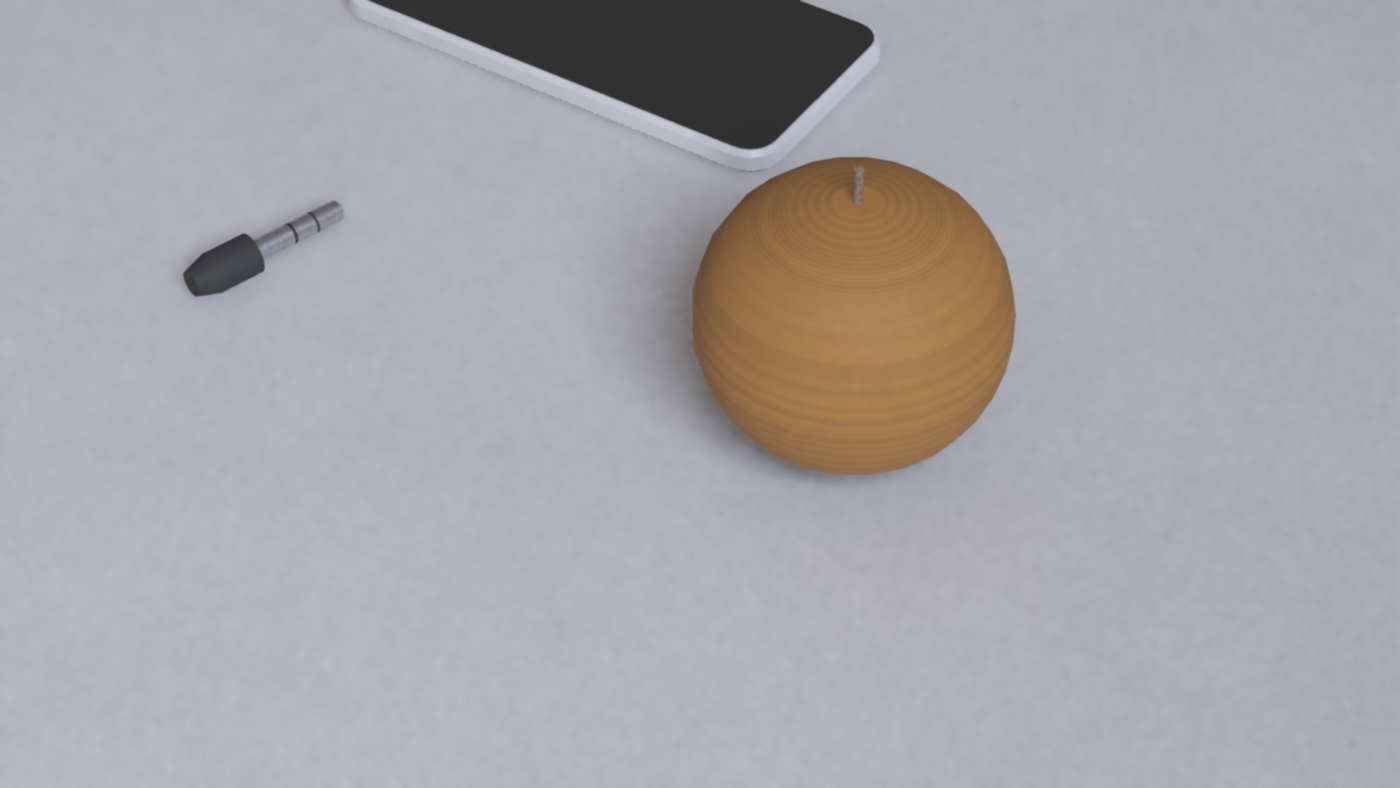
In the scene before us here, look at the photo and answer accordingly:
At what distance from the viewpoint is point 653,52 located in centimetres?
85.4

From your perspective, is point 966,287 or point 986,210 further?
point 986,210

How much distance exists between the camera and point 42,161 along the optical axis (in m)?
0.831

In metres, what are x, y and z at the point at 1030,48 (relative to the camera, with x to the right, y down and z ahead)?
(0.103, -0.107, 0.869)

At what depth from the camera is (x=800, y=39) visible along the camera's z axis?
2.818 ft

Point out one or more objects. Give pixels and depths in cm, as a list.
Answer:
- plug (252, 253): 78.4 cm

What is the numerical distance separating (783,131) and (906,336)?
0.524ft

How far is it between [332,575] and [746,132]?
0.659ft

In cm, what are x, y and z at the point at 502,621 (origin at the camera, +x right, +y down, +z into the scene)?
(-4.9, 5.7, 69.7)

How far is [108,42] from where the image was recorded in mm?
873

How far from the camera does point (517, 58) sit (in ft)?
2.797

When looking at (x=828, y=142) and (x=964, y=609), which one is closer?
(x=964, y=609)

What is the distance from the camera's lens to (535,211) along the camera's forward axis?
0.812 m

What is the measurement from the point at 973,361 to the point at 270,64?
280 millimetres

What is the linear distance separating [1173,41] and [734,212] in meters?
0.220

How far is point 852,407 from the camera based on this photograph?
0.687 meters

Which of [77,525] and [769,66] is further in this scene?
[769,66]

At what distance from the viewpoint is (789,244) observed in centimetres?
68.9
